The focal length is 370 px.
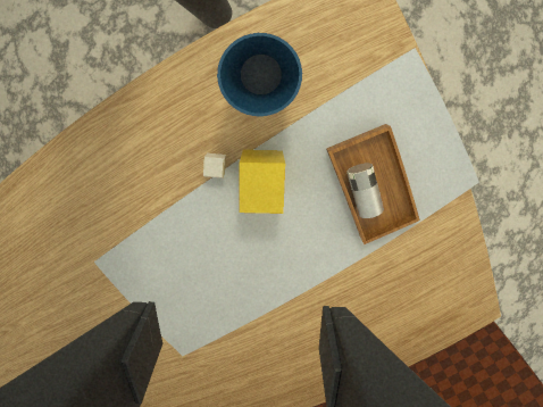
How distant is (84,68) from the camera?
0.99 m

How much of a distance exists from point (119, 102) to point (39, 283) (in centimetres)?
33.2

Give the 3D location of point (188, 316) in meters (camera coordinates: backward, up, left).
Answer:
(-0.538, -0.171, 0.126)

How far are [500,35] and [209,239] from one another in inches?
43.85

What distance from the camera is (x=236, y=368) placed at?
1.900 feet

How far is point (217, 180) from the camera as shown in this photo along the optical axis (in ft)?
1.53

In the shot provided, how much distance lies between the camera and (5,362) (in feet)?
1.94

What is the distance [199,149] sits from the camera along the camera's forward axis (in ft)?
1.50

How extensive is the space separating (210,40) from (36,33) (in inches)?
36.34

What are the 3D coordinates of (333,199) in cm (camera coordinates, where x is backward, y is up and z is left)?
(-47.9, 0.5, -8.0)

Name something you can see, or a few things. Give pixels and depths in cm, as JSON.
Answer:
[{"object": "cube", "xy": [215, 165], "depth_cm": 43.6}, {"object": "cup", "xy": [259, 74], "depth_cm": 42.3}, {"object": "tray", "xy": [389, 179], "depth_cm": 46.8}, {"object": "battery", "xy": [365, 190], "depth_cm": 43.8}, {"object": "block", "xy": [261, 181], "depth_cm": 39.8}]

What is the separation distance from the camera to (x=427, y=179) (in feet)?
1.55

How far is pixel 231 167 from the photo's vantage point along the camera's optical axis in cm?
46.3

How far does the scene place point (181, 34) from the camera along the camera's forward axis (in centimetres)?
97.0

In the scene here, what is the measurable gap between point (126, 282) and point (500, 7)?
4.199ft
